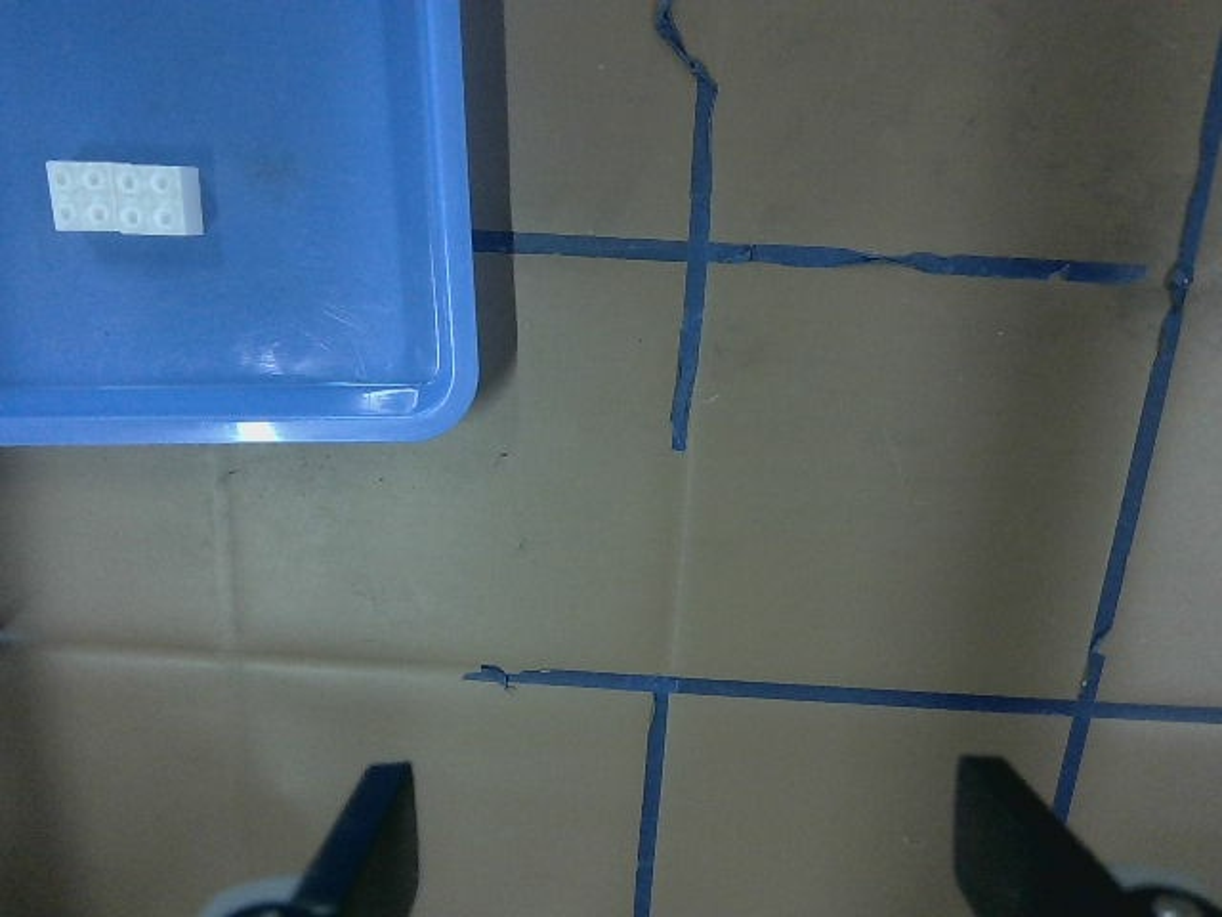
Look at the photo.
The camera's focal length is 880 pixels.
What size is one of the blocks along its longest edge? (Unit: cm) No need to be exact.
7 centimetres
How wide does one of the blocks measure? (Unit: cm) No need to be exact.
3 centimetres
What's the depth to the blocks? (Unit: cm) No need to be exact.
42 centimetres
